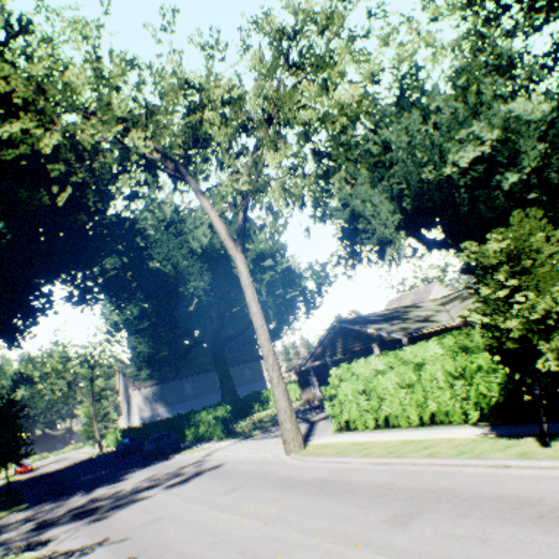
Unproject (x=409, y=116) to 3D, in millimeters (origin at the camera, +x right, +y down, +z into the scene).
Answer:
(11878, -15043, 45110)

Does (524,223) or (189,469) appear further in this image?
(189,469)

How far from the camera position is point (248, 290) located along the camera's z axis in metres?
20.6

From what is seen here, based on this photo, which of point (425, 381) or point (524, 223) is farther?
point (425, 381)

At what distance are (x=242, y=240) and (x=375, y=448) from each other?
10.6 m

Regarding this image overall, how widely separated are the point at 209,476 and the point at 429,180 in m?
23.1

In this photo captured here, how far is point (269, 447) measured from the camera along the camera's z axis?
22.6m

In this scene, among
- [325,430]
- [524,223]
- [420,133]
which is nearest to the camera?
[524,223]

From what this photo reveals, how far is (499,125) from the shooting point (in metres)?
32.1

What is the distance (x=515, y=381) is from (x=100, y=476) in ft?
95.1

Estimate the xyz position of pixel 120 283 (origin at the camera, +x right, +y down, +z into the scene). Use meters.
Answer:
(-14.39, 0.38, 41.45)

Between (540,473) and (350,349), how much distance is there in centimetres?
2202

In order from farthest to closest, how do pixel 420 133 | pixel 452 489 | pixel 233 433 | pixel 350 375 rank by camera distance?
pixel 420 133 > pixel 233 433 > pixel 350 375 > pixel 452 489

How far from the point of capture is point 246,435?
32.0m

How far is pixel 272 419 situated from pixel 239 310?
22.3 m

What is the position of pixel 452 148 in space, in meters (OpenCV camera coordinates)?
(11.70, -8.83, 33.13)

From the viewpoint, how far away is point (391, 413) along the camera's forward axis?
18.2m

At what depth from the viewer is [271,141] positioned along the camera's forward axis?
63.6ft

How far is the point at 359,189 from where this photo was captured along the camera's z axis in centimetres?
3937

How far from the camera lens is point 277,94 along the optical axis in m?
21.9

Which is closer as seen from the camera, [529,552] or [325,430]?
[529,552]

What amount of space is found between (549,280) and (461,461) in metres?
4.66

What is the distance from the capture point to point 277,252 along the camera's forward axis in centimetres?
5603
